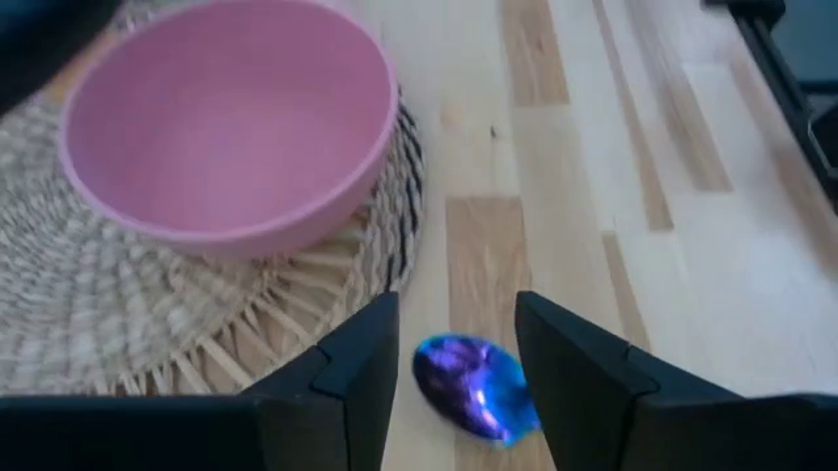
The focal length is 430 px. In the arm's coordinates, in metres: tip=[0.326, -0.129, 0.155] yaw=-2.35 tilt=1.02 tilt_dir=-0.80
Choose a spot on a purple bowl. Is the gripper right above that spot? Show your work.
Purple bowl: at (475, 386)
Going straight down, the gripper lands at: (439, 419)
Gap right in the image ≈ 0.016 m
Gap up in the image ≈ 0.011 m
Image right, in the arm's axes = (cos(yaw), sin(yaw)) = (cos(-2.35), sin(-2.35)) = (-0.703, -0.711)
Image up, in the arm's axes = (-sin(yaw), cos(yaw)) = (0.711, -0.703)
Move = gap right × image right + gap up × image up = 0.016 × (-0.703, -0.711) + 0.011 × (0.711, -0.703) = (-0.003, -0.019) m
Target = tip + move = (0.326, -0.129) + (-0.003, -0.019) = (0.323, -0.148) m
Length of the move = √((-0.003)² + (-0.019)²) = 0.019 m
Lined up (within 0.02 m)? 0.019 < 0.02, so yes
